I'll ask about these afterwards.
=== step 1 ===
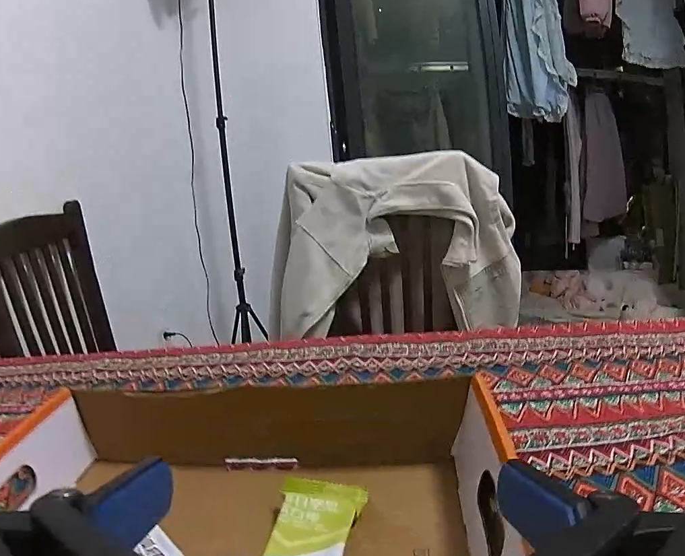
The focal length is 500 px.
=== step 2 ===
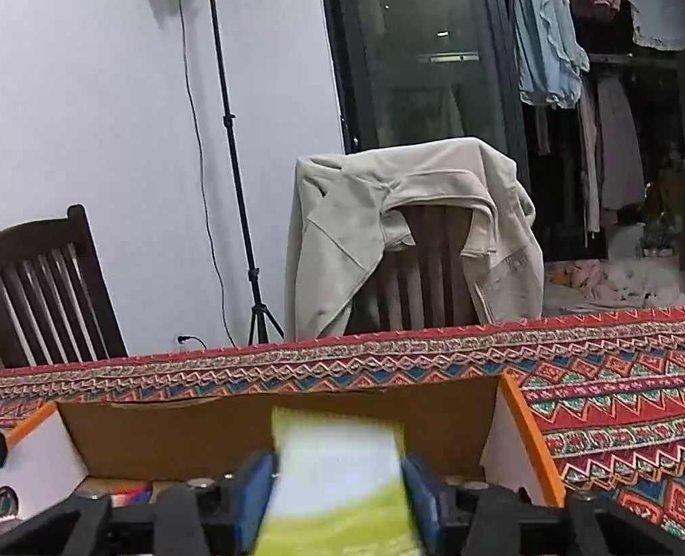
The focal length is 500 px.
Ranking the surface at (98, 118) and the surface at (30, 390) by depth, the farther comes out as the surface at (98, 118).
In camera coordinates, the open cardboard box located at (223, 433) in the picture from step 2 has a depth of 31 centimetres.
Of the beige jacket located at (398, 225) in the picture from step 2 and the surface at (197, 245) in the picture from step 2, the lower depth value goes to the beige jacket located at (398, 225) in the picture from step 2.
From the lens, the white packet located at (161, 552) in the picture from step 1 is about 25 centimetres away.
